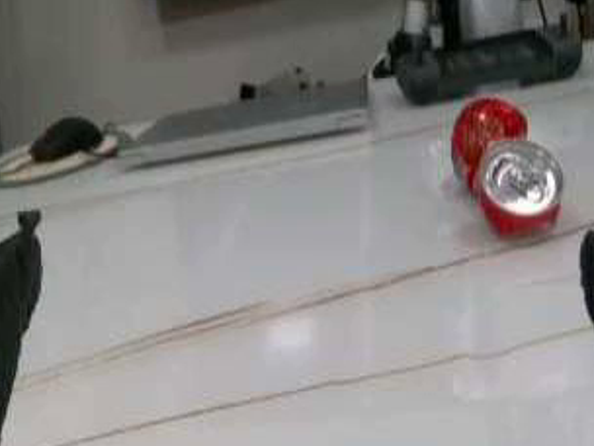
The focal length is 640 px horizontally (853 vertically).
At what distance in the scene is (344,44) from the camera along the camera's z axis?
256.0cm

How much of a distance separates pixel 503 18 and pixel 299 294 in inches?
28.90

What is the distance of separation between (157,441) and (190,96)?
2.434 m

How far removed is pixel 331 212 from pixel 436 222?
3.57 inches

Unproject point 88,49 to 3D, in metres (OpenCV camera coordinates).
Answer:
(-0.899, -0.559, 2.672)

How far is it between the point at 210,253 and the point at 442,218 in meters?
0.176

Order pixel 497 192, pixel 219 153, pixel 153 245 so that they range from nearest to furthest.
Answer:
1. pixel 497 192
2. pixel 153 245
3. pixel 219 153

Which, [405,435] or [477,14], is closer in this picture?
[405,435]

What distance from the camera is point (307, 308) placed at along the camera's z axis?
39.3cm

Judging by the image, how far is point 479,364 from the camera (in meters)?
0.319

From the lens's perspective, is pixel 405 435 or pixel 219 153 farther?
pixel 219 153

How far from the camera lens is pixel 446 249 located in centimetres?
43.2

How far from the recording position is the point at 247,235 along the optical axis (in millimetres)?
510

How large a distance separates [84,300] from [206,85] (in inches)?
88.75

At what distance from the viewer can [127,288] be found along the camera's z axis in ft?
1.521

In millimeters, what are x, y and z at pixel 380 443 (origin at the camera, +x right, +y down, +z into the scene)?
(36, 73, 282)

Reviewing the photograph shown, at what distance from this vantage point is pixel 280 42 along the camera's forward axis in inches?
101.62

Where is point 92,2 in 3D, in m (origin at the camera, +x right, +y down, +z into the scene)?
(-0.867, -0.698, 2.629)

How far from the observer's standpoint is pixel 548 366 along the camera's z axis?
30.9 centimetres

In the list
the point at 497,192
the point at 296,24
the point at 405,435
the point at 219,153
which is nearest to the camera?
the point at 405,435

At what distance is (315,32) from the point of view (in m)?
2.560

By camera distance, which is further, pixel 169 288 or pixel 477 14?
pixel 477 14

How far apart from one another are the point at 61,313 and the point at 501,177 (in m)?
0.313
